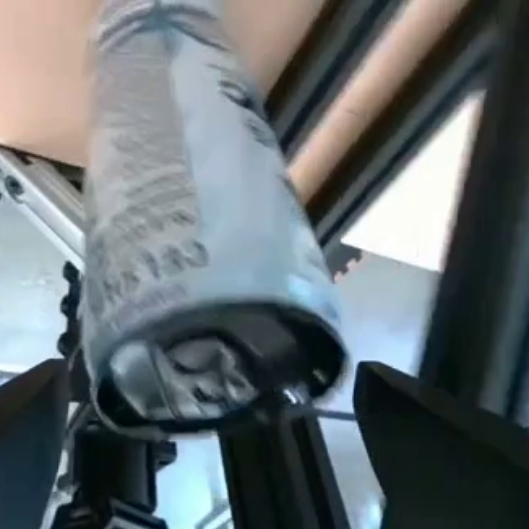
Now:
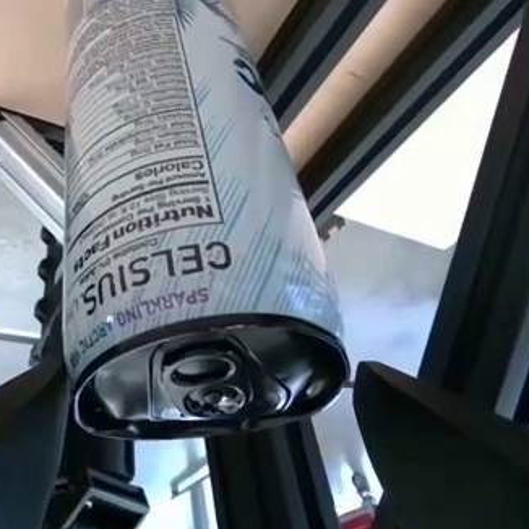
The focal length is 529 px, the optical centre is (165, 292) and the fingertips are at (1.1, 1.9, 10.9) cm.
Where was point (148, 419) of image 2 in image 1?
[170, 419]
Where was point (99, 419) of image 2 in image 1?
[122, 417]
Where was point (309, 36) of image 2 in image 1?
[307, 80]
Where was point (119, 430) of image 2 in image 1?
[141, 429]
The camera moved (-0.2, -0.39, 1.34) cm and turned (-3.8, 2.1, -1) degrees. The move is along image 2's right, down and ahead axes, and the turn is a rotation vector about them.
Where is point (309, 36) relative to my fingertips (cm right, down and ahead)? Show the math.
Match in image 1: (307, 80)
Lens distortion: small
Corrected for the turn = (307, 80) rotated by (3.8, -2.1, 1) degrees = (294, 43)
Shift in x = 294 - 309 = -15 px
Pixels from centre = 294 - 165 = 129 px
Depth = (focal length * move right - pixels from centre * move ahead) / shift = (529 * (-0.2) - 129 * 1.34) / (-15) = (-105.8 - 172.86) / (-15) = -278.66 / (-15) = 18.6 cm
Right of the camera = (x - centre x) * depth / focal length = (309 - 165) * 18.6 / 529 = 5.1 cm
Down from the camera = (y - centre y) * depth / focal length = (36 - 292) * 18.6 / 529 = -9.0 cm
From the fingertips = (right, down, depth) - fingertips = (5.1, -9.0, 18.6) - (1.1, 1.9, 10.9) = (4.0, -10.9, 7.7) cm
If I closed now, would that point be between the fingertips? no
